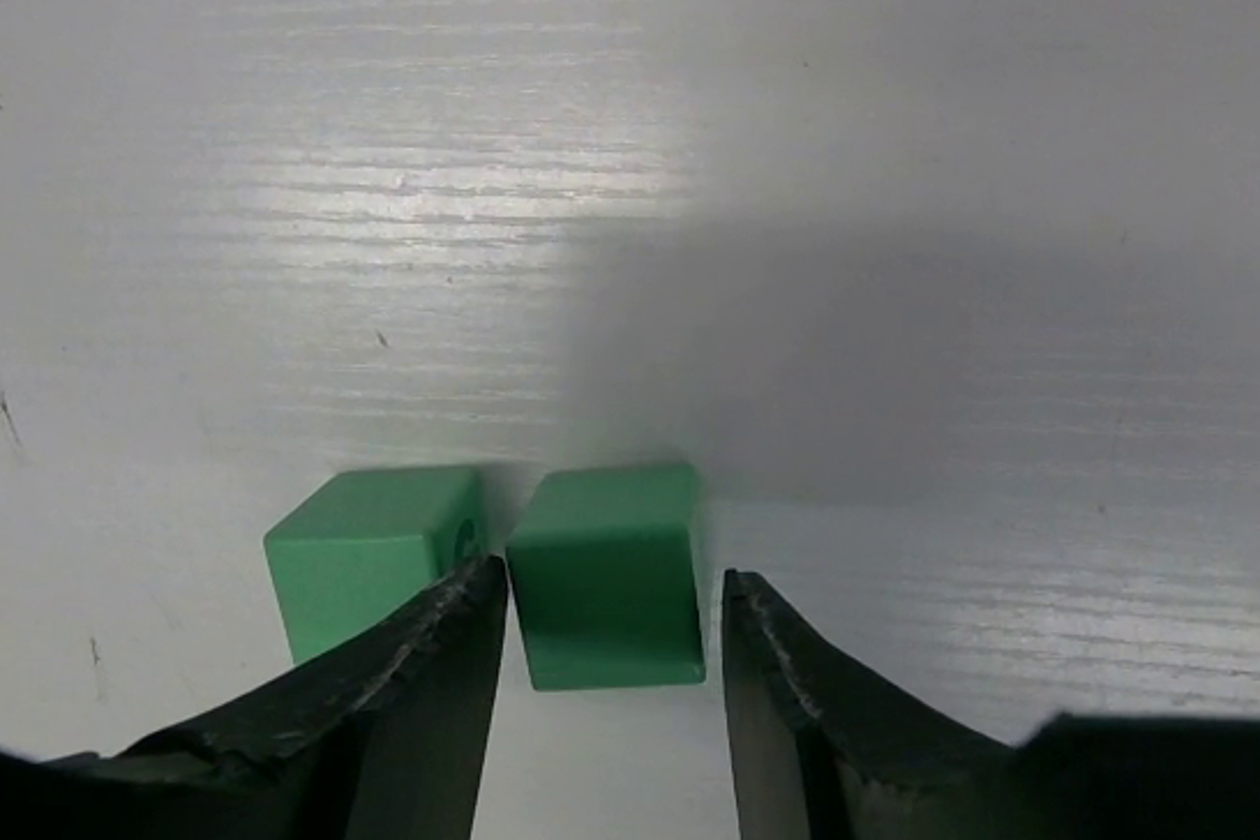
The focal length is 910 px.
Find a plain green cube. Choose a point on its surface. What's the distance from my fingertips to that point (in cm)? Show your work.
Where the fingertips would meet: at (606, 583), depth ≈ 14.9 cm
Plain green cube: at (379, 531), depth ≈ 14.9 cm
Forward = object depth - fingertip depth = 14.9 - 14.9 = 0.0 cm
Right of the fingertips ≈ -3.7 cm
Down from the fingertips ≈ -0.8 cm
Distance = √(forward² + right² + down²) = √(0.0² + (-3.7)² + (-0.8)²) = 3.8 cm
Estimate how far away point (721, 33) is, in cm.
14.3
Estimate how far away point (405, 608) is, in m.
0.119
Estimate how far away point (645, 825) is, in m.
0.199
